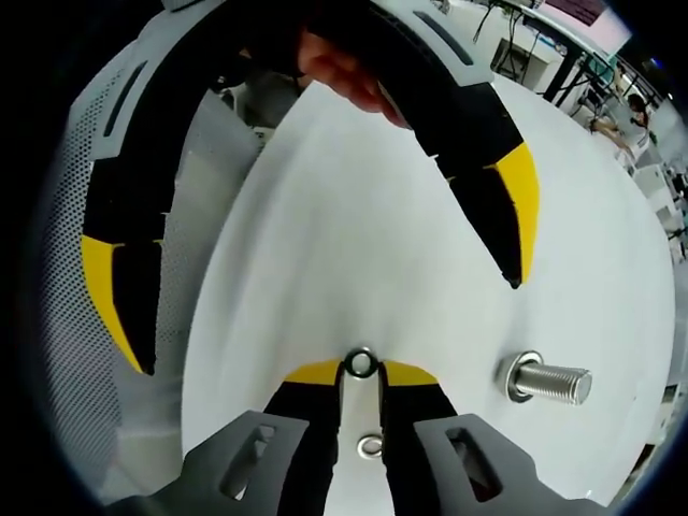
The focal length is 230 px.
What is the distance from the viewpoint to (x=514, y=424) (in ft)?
0.340

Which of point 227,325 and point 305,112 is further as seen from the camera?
point 305,112

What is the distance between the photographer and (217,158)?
14.2cm

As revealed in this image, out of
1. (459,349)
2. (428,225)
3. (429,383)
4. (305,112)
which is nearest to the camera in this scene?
(429,383)

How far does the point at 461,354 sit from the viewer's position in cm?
12.2

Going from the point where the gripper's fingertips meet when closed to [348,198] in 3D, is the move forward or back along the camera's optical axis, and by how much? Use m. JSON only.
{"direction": "forward", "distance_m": 0.027}

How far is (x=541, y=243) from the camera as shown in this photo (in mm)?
140

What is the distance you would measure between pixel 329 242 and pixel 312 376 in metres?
0.084

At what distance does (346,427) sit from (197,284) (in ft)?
0.471

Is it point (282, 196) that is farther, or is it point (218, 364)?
point (282, 196)

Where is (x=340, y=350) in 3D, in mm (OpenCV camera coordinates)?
(-7, 51, 126)

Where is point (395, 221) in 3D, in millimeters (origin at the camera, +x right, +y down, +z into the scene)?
(29, -27, 146)

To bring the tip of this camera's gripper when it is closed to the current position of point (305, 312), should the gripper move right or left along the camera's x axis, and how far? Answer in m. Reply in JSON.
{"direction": "left", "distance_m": 0.031}

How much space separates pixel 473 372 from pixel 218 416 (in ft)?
0.574

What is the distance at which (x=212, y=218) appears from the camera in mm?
149

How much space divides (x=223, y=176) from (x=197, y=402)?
17.5cm

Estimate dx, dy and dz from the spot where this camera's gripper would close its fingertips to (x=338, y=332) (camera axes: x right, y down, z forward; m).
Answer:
(-0.012, -0.021, 0.004)

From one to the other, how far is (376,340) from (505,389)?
0.090m

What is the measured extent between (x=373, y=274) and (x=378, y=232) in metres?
0.028

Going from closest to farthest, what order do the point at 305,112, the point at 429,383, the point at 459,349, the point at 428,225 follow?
the point at 429,383 → the point at 459,349 → the point at 428,225 → the point at 305,112

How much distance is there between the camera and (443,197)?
151 millimetres

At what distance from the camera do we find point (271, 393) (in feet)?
0.391

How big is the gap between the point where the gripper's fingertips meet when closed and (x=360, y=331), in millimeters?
22

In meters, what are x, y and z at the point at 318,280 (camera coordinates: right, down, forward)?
(-0.020, 0.010, 0.138)

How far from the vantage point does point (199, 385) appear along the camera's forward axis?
0.119m

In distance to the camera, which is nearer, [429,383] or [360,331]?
[429,383]

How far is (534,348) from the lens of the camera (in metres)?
0.119
